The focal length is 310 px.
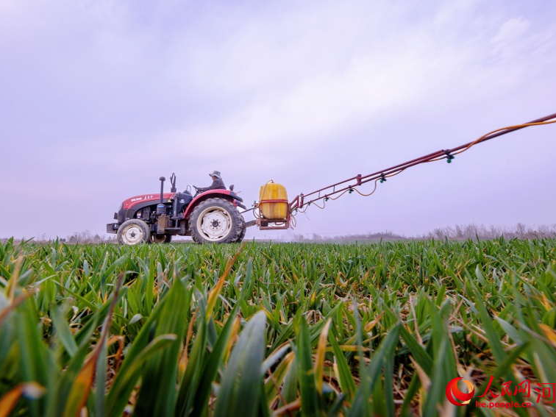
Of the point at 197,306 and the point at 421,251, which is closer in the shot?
the point at 197,306

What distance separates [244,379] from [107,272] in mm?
1035

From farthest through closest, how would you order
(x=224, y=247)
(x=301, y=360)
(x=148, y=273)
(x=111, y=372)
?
1. (x=224, y=247)
2. (x=148, y=273)
3. (x=111, y=372)
4. (x=301, y=360)

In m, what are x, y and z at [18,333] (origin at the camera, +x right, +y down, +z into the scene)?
(-0.27, 0.13, 0.31)

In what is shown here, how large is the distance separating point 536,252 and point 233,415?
2291mm

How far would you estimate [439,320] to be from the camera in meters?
0.48

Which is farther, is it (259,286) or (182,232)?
(182,232)

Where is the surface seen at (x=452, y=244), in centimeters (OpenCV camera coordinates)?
(154, 32, 275)

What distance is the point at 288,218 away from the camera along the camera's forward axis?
6.73 m

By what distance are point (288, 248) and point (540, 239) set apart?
2.27m

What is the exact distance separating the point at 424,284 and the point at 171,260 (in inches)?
54.3

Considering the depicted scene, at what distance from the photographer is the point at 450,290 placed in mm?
1370

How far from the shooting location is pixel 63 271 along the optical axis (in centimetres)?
115

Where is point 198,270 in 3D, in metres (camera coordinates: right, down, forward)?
(-0.42, 0.33, 1.60)

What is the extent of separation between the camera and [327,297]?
1.28 metres

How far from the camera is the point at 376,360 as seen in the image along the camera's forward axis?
0.42 metres

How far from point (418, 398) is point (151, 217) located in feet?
24.8

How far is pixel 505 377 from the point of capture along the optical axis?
436mm

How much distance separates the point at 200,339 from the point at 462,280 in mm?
1489

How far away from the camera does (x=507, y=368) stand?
1.28 feet

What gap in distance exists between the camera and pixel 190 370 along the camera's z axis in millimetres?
382

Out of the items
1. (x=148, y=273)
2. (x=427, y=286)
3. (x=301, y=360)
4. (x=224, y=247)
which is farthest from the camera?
(x=224, y=247)

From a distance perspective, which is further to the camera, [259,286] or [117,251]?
[117,251]
